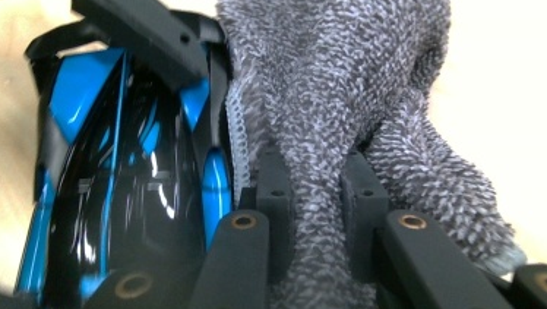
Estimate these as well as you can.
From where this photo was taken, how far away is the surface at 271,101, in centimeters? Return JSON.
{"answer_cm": 8.9}
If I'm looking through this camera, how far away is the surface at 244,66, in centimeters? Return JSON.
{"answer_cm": 9.3}
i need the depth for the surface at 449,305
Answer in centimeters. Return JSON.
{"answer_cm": 4.6}
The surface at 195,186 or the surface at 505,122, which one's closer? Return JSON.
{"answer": "surface at 195,186"}
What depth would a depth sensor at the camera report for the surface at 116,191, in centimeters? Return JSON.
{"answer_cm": 9.2}
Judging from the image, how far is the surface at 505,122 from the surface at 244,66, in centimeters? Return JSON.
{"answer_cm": 10.7}
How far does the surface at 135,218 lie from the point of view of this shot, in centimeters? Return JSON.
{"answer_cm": 9.1}
